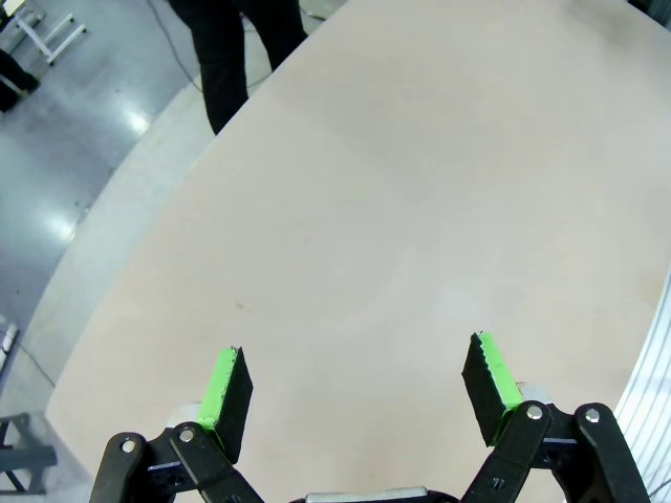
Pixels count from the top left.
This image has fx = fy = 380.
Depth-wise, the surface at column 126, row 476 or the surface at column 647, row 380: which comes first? the surface at column 126, row 476
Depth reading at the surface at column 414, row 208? 16.6 inches
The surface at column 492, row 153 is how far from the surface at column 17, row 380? 89.3 inches
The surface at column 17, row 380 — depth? 56.2 inches
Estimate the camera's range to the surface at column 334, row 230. 16.8 inches
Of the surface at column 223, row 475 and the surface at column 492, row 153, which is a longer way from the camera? the surface at column 492, row 153
